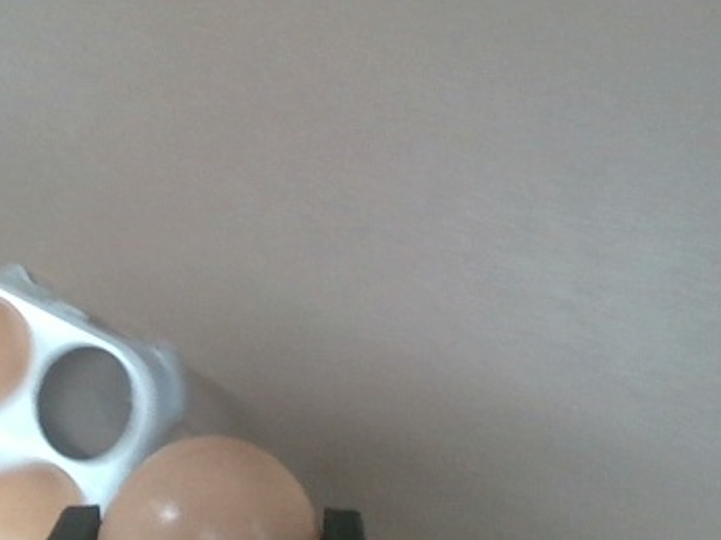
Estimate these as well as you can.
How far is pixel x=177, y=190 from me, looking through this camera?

30.7 cm.

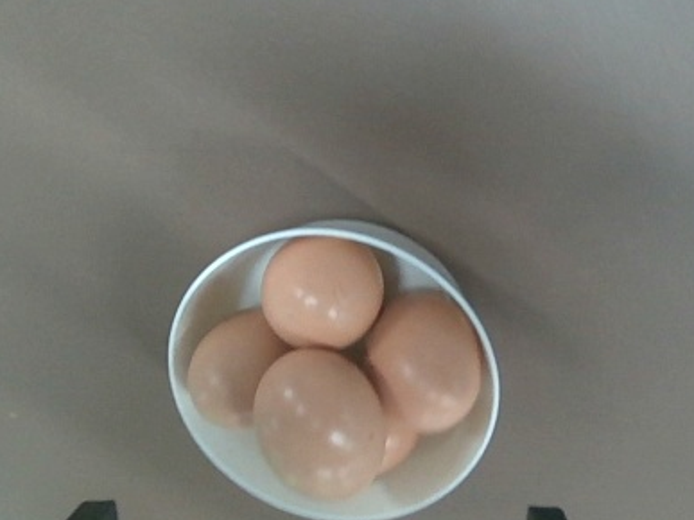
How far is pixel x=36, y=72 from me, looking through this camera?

26.8 cm.

